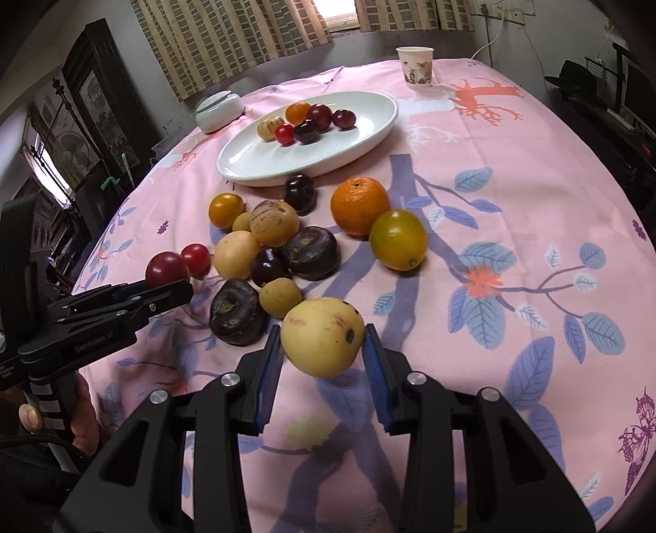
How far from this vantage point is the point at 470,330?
126 mm

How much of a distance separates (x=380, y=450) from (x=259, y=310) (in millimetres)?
116

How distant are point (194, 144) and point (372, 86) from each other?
46.9 centimetres

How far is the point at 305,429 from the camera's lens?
0.118m

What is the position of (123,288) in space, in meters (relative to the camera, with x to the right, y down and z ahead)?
(-0.169, 0.017, 0.162)

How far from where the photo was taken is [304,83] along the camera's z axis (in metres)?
0.565

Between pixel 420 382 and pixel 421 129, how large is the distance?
0.299 metres

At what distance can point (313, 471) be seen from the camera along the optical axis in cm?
9.3

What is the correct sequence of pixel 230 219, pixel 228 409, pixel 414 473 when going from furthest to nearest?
pixel 230 219 → pixel 228 409 → pixel 414 473

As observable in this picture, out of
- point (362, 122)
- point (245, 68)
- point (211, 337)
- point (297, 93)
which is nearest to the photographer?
point (211, 337)

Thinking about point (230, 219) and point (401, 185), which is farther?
point (230, 219)

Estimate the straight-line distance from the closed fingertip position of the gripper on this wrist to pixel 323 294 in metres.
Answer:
0.050

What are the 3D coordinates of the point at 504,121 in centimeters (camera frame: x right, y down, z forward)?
(23.6, -19.1, 22.5)

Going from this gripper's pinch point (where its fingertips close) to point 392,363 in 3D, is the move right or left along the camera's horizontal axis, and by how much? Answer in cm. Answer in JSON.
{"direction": "right", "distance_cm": 2.4}

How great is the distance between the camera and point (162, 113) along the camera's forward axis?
120.6 cm

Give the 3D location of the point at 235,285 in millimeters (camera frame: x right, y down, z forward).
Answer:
(-65, 13, 175)

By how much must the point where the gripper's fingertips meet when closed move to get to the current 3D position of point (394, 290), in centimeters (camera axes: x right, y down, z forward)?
(4.5, -2.2, 3.2)

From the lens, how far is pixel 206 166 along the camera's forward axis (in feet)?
1.312

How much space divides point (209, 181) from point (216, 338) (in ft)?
0.925

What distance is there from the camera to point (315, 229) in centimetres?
18.9

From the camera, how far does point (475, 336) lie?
0.122 metres

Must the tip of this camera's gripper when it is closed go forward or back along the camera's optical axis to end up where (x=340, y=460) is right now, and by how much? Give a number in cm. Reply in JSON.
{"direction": "back", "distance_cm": 3.2}

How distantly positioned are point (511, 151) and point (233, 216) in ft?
1.004

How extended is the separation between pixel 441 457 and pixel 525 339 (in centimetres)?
10.8

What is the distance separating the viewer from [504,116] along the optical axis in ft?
0.763

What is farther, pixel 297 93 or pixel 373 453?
pixel 297 93

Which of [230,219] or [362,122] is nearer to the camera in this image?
[230,219]
